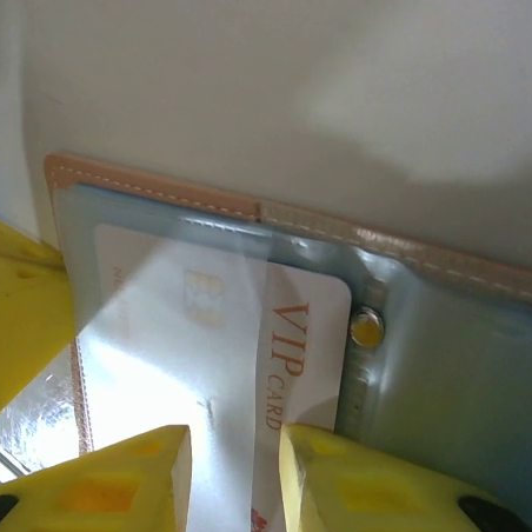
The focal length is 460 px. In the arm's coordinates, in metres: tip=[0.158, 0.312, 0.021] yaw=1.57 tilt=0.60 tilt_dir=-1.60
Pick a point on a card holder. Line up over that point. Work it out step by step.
Card holder: pixel (484, 387)
Going straight down, the gripper lands at: (256, 428)
Gap right in the picture ≈ 0.038 m
Gap up in the picture ≈ 0.028 m
Picture right, in the arm's axes = (cos(yaw), sin(yaw)) = (cos(1.57), sin(1.57)) = (0.001, 1.000)
Picture up, in the arm's axes = (-sin(yaw), cos(yaw)) = (-1.000, 0.001)
Move = gap right · picture right + gap up · picture up = 0.038 · (0.001, 1.000) + 0.028 · (-1.000, 0.001) = (-0.028, 0.038) m
New position = tip + move = (0.158, 0.312) + (-0.028, 0.038) = (0.130, 0.350) m
Length of the move = √((-0.028)² + 0.038²) = 0.047 m
Lined up already (within 0.02 m)? 0.047 ≥ 0.02, so no
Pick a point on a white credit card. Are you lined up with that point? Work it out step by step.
White credit card: pixel (172, 346)
Going straight down, the gripper lands at: (256, 428)
Gap right in the picture ≈ -0.022 m
Gap up in the picture ≈ 0.012 m
Picture right, in the arm's axes = (cos(yaw), sin(yaw)) = (cos(1.57), sin(1.57)) = (0.001, 1.000)
Picture up, in the arm's axes = (-sin(yaw), cos(yaw)) = (-1.000, 0.001)
Move = gap right · picture right + gap up · picture up = -0.022 · (0.001, 1.000) + 0.012 · (-1.000, 0.001) = (-0.012, -0.022) m
New position = tip + move = (0.158, 0.312) + (-0.012, -0.022) = (0.146, 0.290) m
Length of the move = √((-0.012)² + (-0.022)²) = 0.025 m
Lined up (within 0.02 m)? 0.025 ≥ 0.02, so no
